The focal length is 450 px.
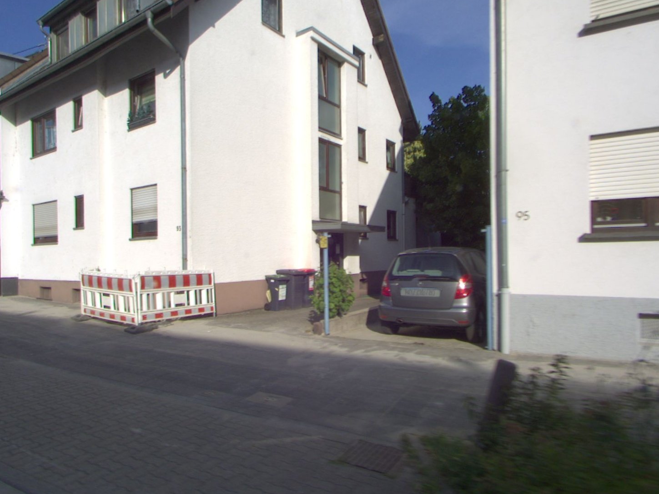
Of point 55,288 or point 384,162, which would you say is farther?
point 384,162

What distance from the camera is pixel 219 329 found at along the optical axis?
8.58 meters

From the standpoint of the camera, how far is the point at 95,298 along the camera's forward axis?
36.2ft

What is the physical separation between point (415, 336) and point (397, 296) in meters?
0.97

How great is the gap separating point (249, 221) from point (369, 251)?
658 centimetres

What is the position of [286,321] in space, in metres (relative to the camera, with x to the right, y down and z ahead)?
(-0.95, 1.55, 9.64)

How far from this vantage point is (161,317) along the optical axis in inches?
350

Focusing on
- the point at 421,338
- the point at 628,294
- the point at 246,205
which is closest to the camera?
the point at 628,294

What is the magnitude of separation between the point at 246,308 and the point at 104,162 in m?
5.57

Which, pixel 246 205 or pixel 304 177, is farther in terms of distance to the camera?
pixel 304 177

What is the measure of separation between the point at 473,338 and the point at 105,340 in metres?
6.37

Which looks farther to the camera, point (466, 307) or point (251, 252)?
point (251, 252)

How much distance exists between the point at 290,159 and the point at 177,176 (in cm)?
381

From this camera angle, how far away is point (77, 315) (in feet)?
31.7

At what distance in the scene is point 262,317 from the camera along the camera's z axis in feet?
34.0

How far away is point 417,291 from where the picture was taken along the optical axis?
7.74m

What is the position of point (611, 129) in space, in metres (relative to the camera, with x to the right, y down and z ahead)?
(3.74, -1.50, 6.35)

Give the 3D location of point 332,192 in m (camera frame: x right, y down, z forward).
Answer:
(0.07, -1.66, 14.35)

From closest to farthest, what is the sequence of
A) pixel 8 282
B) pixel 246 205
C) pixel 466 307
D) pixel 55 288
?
1. pixel 466 307
2. pixel 246 205
3. pixel 55 288
4. pixel 8 282

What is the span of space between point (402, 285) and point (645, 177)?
11.9ft

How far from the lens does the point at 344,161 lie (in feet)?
48.7

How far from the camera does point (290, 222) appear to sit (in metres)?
13.1

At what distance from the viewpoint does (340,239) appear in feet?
48.8
